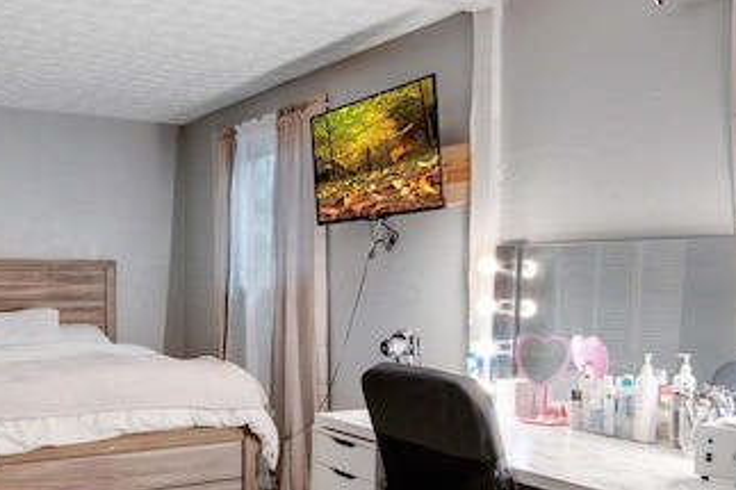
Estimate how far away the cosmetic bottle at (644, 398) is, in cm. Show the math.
Edges: (647, 353), (645, 443)
Actual size: about 27.2 cm
Size in the image = sqrt((647 - 645)^2 + (443 - 353)^2) = 90 px
Focal length: about 830 px
Distance from the camera = focal length * actual size / size in the image = 830 * 27.2 / 90 = 250.8 cm
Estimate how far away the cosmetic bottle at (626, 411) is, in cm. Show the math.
Edges: (625, 375), (625, 439)
Actual size: about 19.9 cm
Size in the image = 439 - 375 = 64 px
Distance from the camera = focal length * actual size / size in the image = 830 * 19.9 / 64 = 258.1 cm
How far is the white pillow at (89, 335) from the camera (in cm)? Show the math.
Edges: (60, 336), (111, 339)
Actual size: about 32.8 cm
Size in the image = sqrt((111 - 60)^2 + (339 - 336)^2) = 51 px
Distance from the camera = focal length * actual size / size in the image = 830 * 32.8 / 51 = 533.8 cm
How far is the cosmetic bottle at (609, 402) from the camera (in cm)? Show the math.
Edges: (609, 376), (608, 436)
Actual size: about 19.0 cm
Size in the image = sqrt((609 - 608)^2 + (436 - 376)^2) = 60 px
Distance from the camera = focal length * actual size / size in the image = 830 * 19.0 / 60 = 262.8 cm
